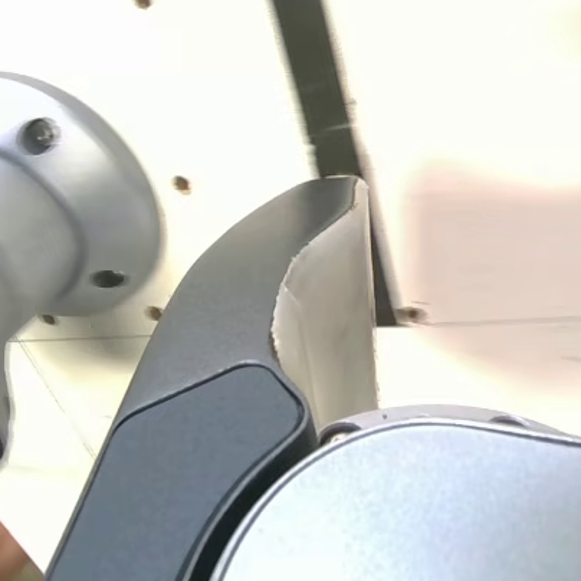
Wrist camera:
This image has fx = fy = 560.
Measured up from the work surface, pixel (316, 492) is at 14.7 centimeters.
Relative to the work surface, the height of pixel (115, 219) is 1.5 centimeters.
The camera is 18.1 centimeters above the work surface.
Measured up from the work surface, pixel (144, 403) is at 13.6 centimeters.
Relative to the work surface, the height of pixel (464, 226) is 0.0 centimeters.
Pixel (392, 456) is 14.3 centimeters above the work surface.
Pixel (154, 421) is 13.8 centimeters above the work surface.
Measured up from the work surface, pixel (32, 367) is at 0.0 centimeters.
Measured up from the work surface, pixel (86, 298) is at 1.9 centimeters.
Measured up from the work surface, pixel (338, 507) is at 14.9 centimeters.
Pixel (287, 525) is 15.1 centimeters above the work surface.
